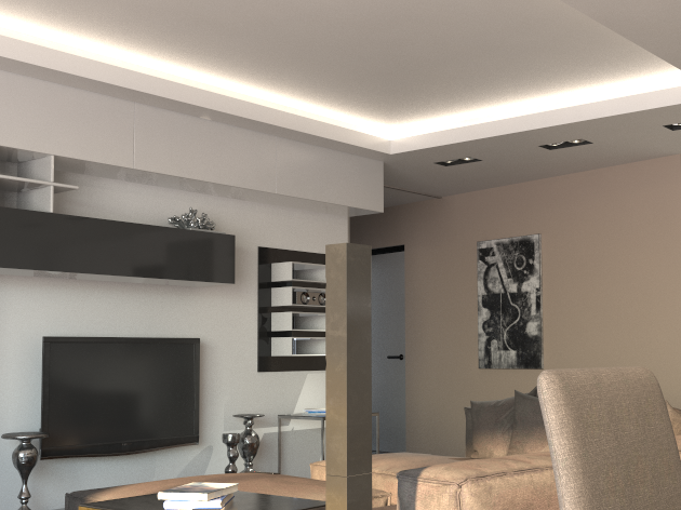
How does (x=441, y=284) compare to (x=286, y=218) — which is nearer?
(x=286, y=218)

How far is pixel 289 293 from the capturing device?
6.89 meters

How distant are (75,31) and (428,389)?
5.15m

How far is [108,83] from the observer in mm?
5459

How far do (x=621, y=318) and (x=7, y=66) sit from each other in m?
4.77

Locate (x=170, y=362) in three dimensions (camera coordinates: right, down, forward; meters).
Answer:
(-1.07, 0.69, 6.17)

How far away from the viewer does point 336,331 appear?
7.85 ft

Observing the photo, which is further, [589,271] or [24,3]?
[589,271]

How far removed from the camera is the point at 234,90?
6228mm

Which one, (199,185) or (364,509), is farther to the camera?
(199,185)

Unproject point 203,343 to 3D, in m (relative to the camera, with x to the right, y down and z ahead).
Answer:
(-0.92, 0.60, 6.55)

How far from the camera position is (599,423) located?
136 centimetres

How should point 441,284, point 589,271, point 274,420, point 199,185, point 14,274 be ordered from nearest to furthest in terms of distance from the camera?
1. point 14,274
2. point 199,185
3. point 274,420
4. point 589,271
5. point 441,284

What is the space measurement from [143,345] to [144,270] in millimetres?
531

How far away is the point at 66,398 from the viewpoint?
5.63 m

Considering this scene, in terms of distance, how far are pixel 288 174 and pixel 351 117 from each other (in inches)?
25.1

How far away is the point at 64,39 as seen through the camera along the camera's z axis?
5.31 m

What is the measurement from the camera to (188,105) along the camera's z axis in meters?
5.89

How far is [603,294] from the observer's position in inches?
297

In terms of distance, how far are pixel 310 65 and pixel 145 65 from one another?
37.9 inches

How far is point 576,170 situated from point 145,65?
3696 mm

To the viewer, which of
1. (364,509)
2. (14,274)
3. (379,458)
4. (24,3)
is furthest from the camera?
(14,274)

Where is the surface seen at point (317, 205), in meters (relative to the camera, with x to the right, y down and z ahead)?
(-0.17, -0.36, 7.13)
